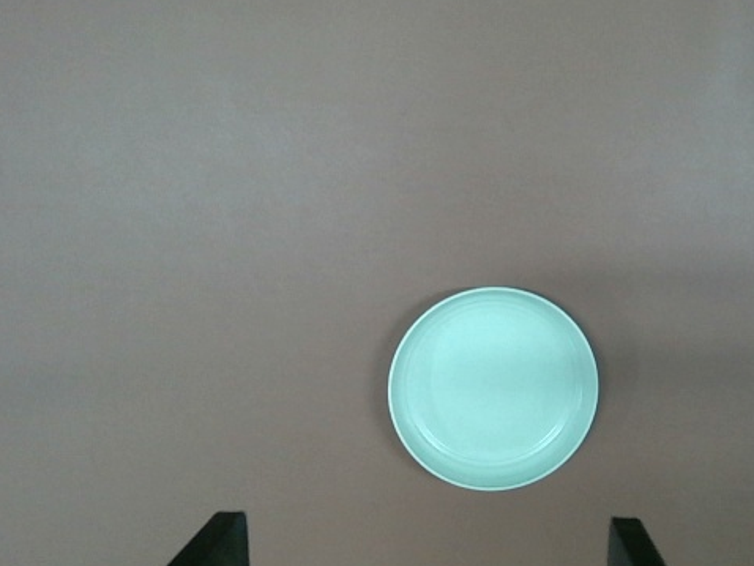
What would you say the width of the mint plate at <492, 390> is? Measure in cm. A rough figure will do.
20 centimetres

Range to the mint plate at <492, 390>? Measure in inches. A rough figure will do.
24 inches

